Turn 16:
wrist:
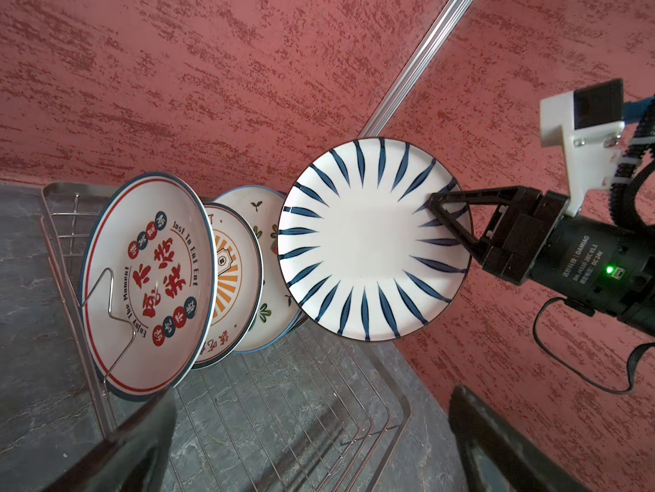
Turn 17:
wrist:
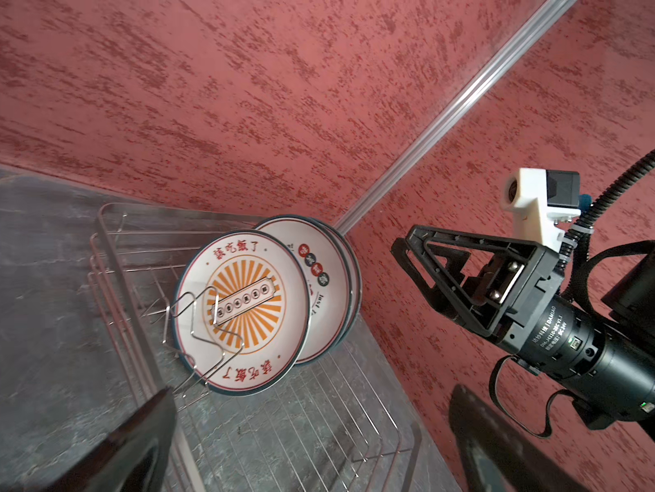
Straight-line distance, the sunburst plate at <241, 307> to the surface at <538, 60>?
0.848 m
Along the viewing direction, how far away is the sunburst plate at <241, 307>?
0.334 m
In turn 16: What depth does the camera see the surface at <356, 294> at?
0.301 m
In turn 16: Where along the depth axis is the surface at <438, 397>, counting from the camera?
0.707 m
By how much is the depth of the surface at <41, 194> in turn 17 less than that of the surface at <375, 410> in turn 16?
0.162 m
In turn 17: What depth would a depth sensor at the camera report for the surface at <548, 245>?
0.228 m
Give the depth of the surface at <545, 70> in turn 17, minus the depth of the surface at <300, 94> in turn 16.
0.091 m
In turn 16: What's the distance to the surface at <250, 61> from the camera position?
0.468 m
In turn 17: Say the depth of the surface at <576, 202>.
0.229 m
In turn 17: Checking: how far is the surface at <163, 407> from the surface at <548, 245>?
0.271 m
